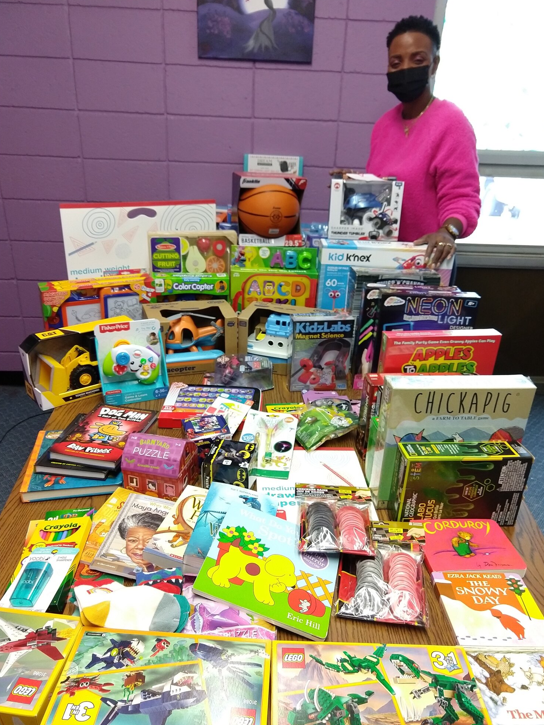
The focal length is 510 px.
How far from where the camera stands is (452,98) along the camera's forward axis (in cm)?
287

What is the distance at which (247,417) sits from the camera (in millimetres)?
1357

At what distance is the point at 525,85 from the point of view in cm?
284

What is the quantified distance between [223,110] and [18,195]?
3.90 ft

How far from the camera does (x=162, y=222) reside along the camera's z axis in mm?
1926

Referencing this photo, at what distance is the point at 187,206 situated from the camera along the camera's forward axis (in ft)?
6.34

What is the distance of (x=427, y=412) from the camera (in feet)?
3.45

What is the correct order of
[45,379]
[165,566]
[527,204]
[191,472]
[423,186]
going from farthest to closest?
[527,204]
[423,186]
[45,379]
[191,472]
[165,566]

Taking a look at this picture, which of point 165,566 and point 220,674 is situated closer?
point 220,674

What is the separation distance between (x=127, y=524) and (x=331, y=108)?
94.5 inches

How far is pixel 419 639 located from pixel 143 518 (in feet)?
1.81

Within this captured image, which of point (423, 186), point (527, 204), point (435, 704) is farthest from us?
point (527, 204)

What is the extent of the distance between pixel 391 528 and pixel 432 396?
0.28 m

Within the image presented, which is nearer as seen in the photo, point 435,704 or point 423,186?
point 435,704

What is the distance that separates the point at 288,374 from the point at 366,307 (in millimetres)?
367

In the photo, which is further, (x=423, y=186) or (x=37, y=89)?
(x=37, y=89)

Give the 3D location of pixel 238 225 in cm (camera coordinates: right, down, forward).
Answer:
(-13, -54, 203)

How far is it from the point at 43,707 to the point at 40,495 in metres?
0.51

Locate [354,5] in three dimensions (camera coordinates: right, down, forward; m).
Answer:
(0.40, -1.72, 2.47)

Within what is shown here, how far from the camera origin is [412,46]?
204 centimetres

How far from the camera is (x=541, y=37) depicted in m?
2.77

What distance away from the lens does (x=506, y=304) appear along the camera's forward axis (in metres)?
3.22

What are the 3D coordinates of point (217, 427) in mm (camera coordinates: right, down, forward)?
(-137, 163, 1277)
